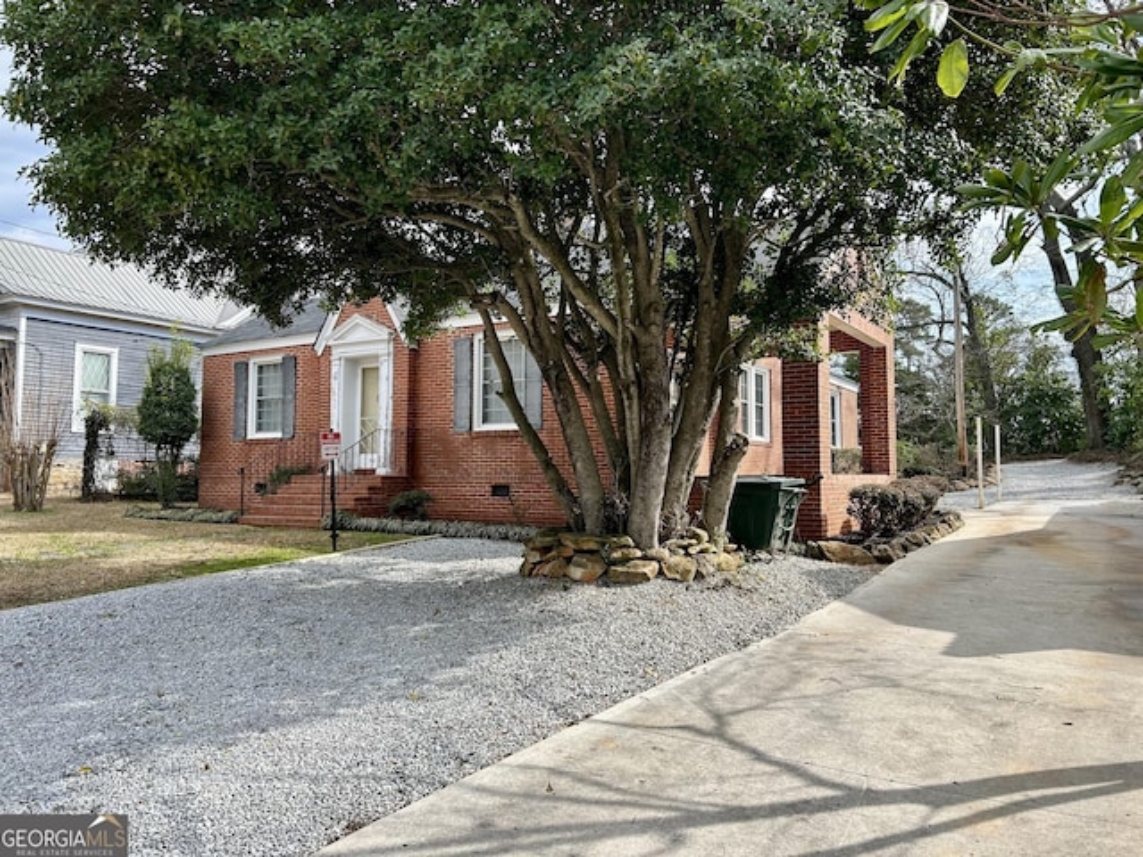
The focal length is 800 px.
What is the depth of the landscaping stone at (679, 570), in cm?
702.0
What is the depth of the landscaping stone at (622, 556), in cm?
689.8
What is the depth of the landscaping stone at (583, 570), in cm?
692.6
